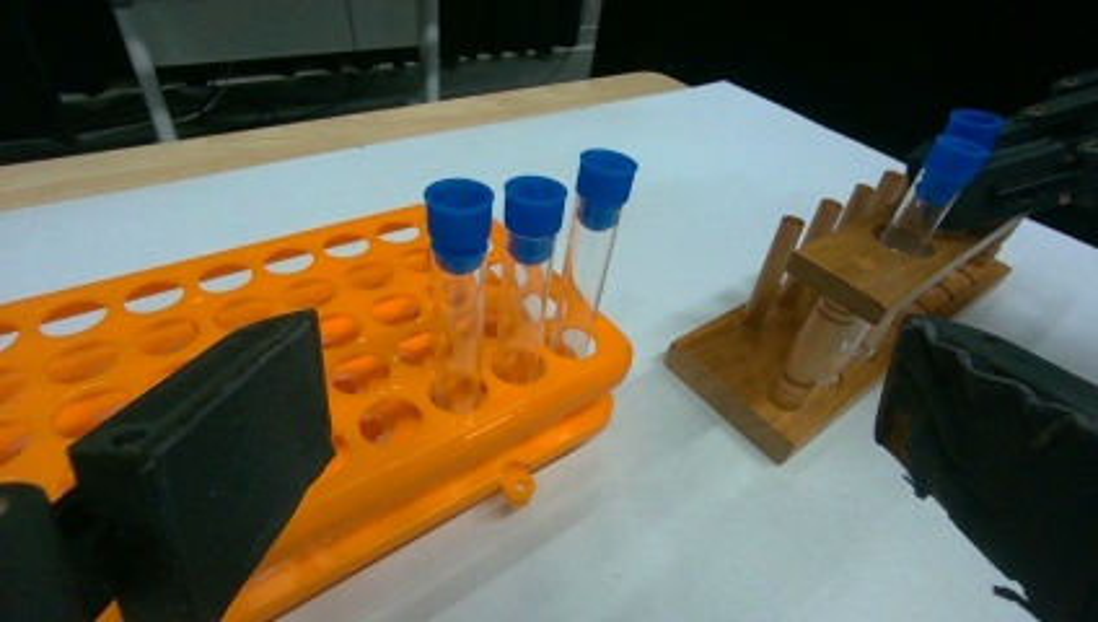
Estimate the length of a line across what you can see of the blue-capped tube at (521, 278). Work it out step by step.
Physical size ≈ 1.4 cm
Opposite edges: (501, 277), (550, 281)
Size in the image = √((550 − 501)² + (281 − 277)²) = 49 px
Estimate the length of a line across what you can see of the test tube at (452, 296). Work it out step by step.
Physical size ≈ 1.4 cm
Opposite edges: (431, 296), (482, 296)
Size in the image = 482 − 431 = 51 px
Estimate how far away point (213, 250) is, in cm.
28.7
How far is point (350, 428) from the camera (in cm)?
16.1
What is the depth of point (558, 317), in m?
0.188
